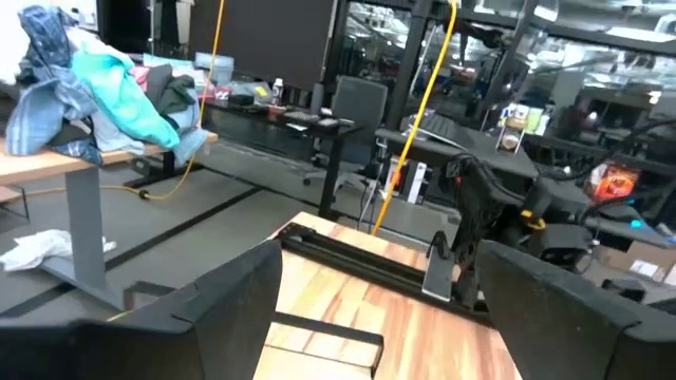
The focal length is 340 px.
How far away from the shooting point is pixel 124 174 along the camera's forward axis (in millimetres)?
2869

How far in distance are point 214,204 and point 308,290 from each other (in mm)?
2318

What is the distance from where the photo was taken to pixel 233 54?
2.873m

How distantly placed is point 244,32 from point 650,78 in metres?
3.272

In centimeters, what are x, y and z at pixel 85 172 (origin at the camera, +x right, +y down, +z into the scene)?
(-102.3, -8.6, 135.0)

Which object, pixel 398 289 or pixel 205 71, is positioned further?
pixel 205 71

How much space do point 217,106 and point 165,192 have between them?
95.6 centimetres

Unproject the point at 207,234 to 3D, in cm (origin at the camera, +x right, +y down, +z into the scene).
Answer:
(-90.2, 27.5, 230.0)

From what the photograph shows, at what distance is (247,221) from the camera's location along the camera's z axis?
8.441ft

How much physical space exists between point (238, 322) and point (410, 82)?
101.1 cm

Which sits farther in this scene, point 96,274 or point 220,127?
point 220,127

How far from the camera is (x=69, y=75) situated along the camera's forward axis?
0.959m

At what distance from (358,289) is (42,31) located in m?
1.135

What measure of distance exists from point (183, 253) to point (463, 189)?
186.2cm

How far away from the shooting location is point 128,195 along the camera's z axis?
2574 mm

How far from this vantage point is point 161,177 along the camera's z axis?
2.965 m

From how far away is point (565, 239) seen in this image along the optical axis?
0.392 metres

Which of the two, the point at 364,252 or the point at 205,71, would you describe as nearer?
the point at 364,252

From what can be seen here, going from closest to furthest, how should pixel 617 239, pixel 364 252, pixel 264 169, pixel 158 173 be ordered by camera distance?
1. pixel 364 252
2. pixel 617 239
3. pixel 158 173
4. pixel 264 169

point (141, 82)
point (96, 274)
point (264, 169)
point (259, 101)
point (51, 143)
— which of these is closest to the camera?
point (51, 143)

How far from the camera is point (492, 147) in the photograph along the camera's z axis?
3.323ft

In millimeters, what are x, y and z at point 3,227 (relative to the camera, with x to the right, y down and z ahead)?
(-1977, 195, 1983)

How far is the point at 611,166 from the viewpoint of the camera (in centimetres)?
100.9
